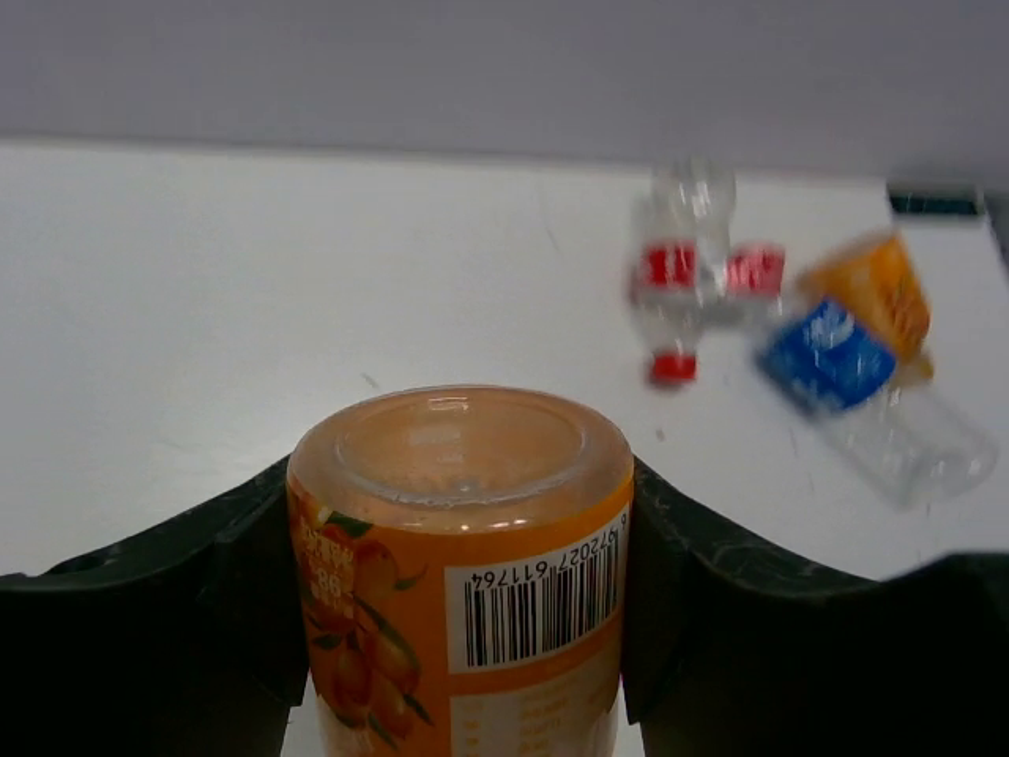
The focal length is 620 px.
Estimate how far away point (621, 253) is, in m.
0.475
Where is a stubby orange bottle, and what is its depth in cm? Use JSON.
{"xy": [457, 552], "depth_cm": 8.8}
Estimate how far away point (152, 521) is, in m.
0.353
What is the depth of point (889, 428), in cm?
49.2
